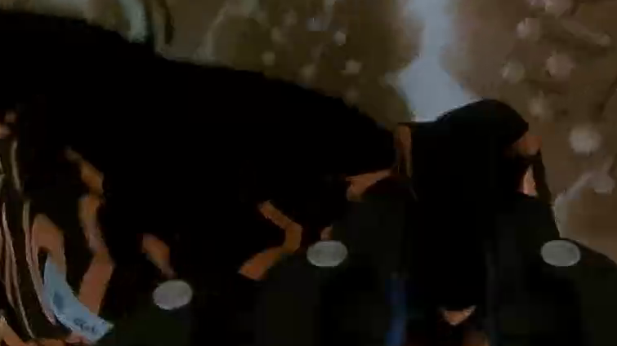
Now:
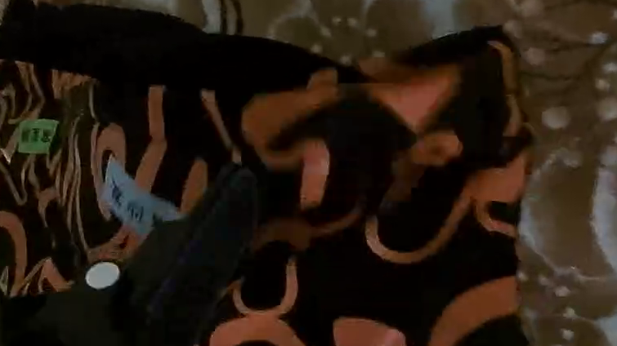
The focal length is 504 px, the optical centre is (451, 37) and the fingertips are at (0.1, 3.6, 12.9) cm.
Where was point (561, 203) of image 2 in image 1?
[589, 234]
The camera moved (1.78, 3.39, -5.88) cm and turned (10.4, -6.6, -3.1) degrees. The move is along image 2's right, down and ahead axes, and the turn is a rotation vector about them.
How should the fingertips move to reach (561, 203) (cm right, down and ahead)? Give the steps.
In image 1: (589, 234)
Lens distortion: noticeable, but triangulation still works here
With the camera's turn undone = (589, 234) rotated by (-10.4, 6.6, 3.1) degrees = (656, 370)
Parallax in y = 370 - 203 = 167 px
Pixels from centre = 370 - 37 = 333 px
Depth = (focal length × move down - pixels from centre × move ahead) / parallax = (504 × 3.39 - 333 × (-5.88)) / 167 = (1708.56 - (-1958.04)) / 167 = 3666.6 / 167 = 22.0 cm
Right of the camera ≈ 5.1 cm
Down from the camera ≈ 7.7 cm
From the fingertips = (right, down, depth) - fingertips = (5.1, 7.7, 22.0) - (0.1, 3.6, 12.9) = (5.0, 4.1, 9.1) cm
Would the fingertips close on that exact spot? no
